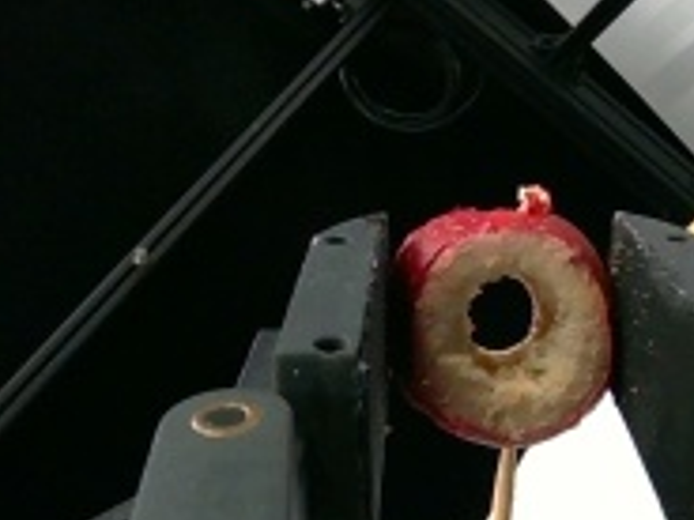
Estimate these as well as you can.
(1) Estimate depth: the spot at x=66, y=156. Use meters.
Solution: 1.36 m
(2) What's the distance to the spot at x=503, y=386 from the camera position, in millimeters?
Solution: 108 mm
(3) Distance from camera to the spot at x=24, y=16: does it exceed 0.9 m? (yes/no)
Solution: Yes
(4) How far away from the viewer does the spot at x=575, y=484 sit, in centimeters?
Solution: 44 cm
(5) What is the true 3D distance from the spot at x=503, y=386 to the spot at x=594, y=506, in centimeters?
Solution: 33 cm
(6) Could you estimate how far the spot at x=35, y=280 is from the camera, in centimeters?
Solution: 131 cm
